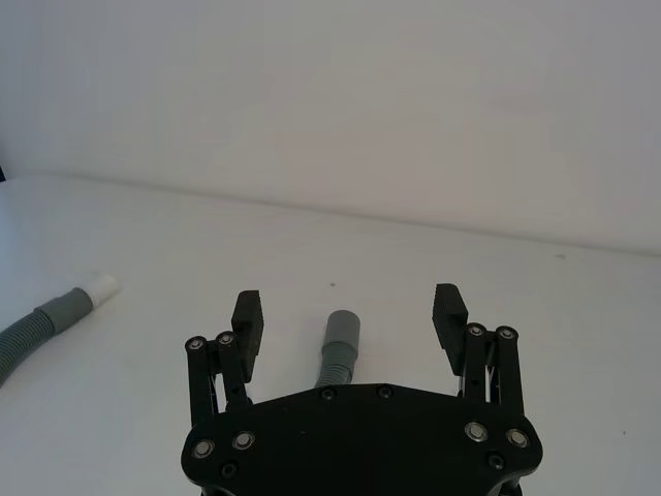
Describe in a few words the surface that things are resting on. A plain white surface
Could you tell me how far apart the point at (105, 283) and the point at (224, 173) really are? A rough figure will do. About 24 cm.
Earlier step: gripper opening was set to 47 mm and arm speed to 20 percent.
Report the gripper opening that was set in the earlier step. 47 mm
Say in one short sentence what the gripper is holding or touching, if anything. The gripper is open and isn't holding anything.
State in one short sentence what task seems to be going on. The robot seems to be getting ready to grasp or handle a grey ribbed hose.
